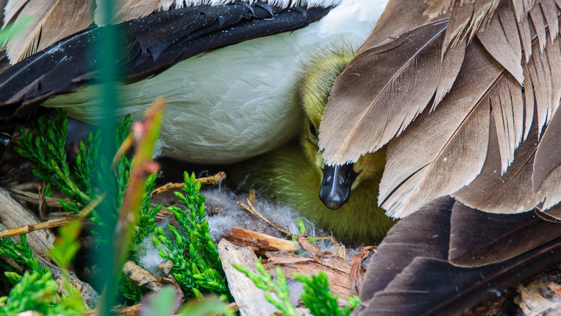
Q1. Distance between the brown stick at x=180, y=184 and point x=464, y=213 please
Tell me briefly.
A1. The brown stick at x=180, y=184 and point x=464, y=213 sit about 0.148 meters from each other.

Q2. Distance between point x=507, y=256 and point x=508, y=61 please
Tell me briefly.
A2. Point x=507, y=256 and point x=508, y=61 sit about 0.092 meters from each other.

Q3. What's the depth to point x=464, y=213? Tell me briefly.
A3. The distance from the camera to point x=464, y=213 is 0.486 meters.

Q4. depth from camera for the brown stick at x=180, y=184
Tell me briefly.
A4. The brown stick at x=180, y=184 sits 0.557 meters from the camera.

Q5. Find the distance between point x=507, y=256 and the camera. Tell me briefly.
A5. The depth of point x=507, y=256 is 0.480 meters.

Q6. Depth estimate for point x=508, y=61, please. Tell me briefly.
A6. Along the camera's viewing axis, point x=508, y=61 is 0.519 meters out.

